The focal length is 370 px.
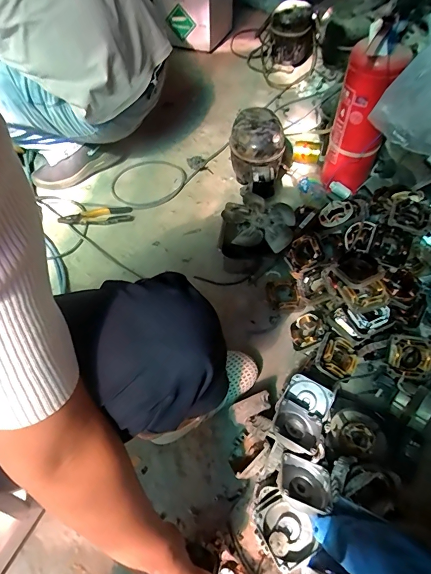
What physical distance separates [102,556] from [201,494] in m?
0.189

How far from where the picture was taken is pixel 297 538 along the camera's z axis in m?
0.560

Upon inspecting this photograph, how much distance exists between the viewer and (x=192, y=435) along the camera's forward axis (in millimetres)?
721

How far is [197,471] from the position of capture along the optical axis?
0.694 m

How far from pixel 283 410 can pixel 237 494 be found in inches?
6.80

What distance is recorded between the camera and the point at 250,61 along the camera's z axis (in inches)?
55.79

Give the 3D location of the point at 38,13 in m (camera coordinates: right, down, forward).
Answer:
(-0.366, -0.568, 0.765)

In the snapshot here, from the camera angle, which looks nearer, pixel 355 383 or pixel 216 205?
pixel 355 383

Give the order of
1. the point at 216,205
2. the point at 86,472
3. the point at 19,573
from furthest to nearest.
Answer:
the point at 216,205
the point at 19,573
the point at 86,472

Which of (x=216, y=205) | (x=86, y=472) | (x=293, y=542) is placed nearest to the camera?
(x=86, y=472)

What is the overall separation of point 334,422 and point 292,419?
4.99 inches

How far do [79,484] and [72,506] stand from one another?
2.2cm

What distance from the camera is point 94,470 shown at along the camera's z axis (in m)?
0.326

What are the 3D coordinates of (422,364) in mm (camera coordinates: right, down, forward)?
(394, 147, 705)

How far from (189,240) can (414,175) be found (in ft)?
2.356

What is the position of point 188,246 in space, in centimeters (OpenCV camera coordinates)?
(-6.9, -10.5, 96.3)

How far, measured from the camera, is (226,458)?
701mm

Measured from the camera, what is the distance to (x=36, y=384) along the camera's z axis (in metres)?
0.255

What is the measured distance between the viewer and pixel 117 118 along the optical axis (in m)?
0.932

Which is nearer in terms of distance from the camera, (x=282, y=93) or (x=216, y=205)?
(x=216, y=205)

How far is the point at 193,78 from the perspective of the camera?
136.8 cm

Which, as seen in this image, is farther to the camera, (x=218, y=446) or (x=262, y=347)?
(x=262, y=347)

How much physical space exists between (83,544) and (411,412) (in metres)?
0.620
